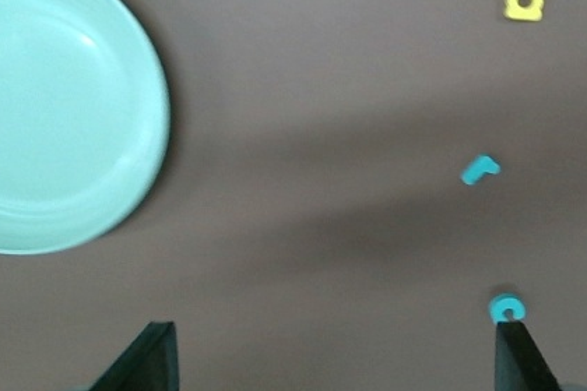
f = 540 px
What left-right shift would put the TCP in line with the green plate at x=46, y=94? No need to be exact. Reply in plain English.
Answer: Just about 21 cm to the left.
In the approach direction, what's the distance between the fingertips and the green plate? No need to be exact. Reply in plain English.
Answer: About 20 cm.
